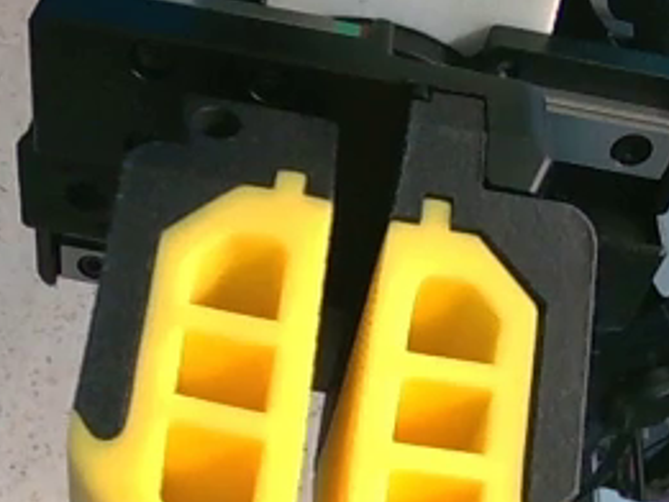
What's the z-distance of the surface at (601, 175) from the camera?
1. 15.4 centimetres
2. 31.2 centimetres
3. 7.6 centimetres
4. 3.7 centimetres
1.
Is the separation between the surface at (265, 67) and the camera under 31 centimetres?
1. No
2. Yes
2.
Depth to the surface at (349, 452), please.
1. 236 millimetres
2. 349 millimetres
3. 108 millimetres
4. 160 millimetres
3.
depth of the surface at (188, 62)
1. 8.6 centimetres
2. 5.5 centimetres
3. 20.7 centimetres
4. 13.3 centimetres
4.
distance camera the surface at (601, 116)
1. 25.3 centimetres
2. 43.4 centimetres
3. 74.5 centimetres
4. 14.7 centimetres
4.
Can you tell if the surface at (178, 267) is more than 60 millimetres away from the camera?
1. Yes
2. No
1.
